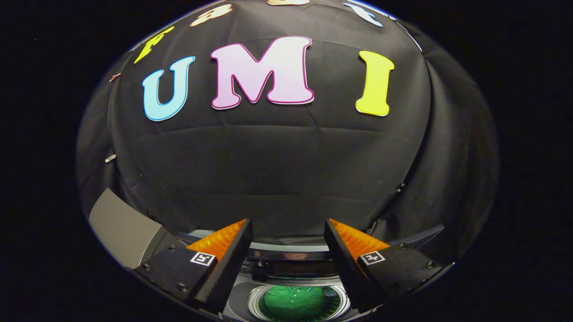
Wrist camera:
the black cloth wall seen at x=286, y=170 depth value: 59 cm
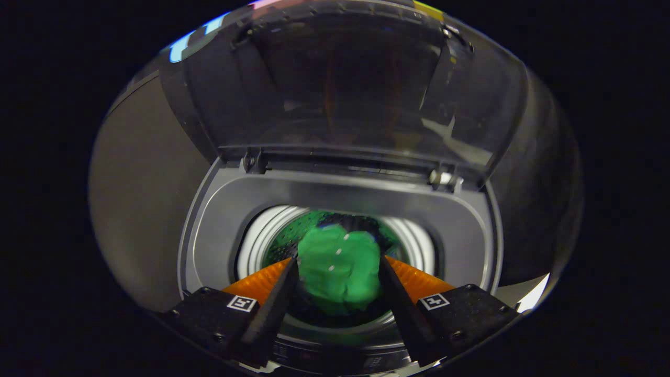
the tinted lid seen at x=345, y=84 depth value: 12 cm
